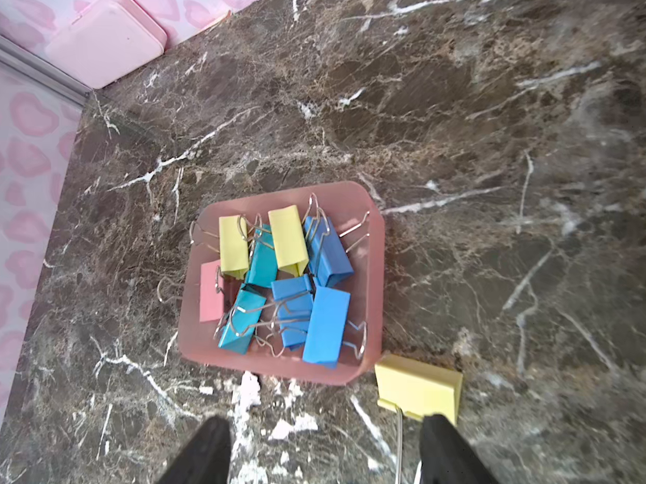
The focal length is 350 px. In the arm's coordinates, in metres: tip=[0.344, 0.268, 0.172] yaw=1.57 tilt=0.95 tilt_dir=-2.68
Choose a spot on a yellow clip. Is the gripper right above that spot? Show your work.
Yellow clip: at (419, 387)
Going straight down, the gripper lands at: (445, 404)
Gap right in the image ≈ -0.015 m
Gap up in the image ≈ 0.009 m
Image right, in the arm's axes = (cos(yaw), sin(yaw)) = (cos(1.57), sin(1.57)) = (0.001, 1.000)
Image up, in the arm's axes = (-sin(yaw), cos(yaw)) = (-1.000, 0.001)
Move = gap right × image right + gap up × image up = -0.015 × (0.001, 1.000) + 0.009 × (-1.000, 0.001) = (-0.009, -0.015) m
Goal = tip + move = (0.344, 0.268) + (-0.009, -0.015) = (0.335, 0.253) m
Length of the move = √((-0.009)² + (-0.015)²) = 0.017 m
Lined up (within 0.02 m)? 0.017 < 0.02, so yes
